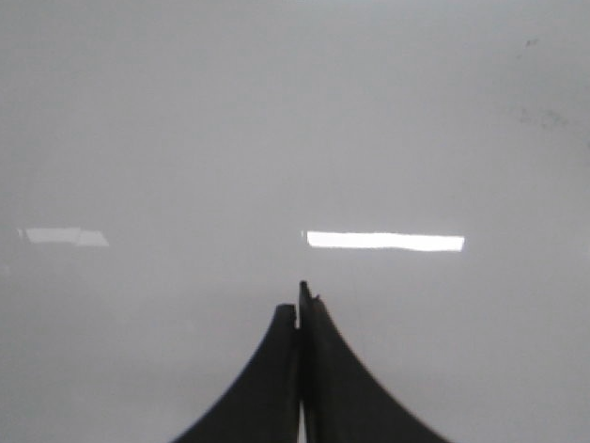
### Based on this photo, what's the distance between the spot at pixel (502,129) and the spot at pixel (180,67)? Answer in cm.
25.1

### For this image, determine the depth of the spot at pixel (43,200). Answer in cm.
37.3

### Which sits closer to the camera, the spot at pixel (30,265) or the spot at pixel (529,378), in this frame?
spot at pixel (529,378)

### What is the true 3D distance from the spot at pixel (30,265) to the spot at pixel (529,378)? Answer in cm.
38.1

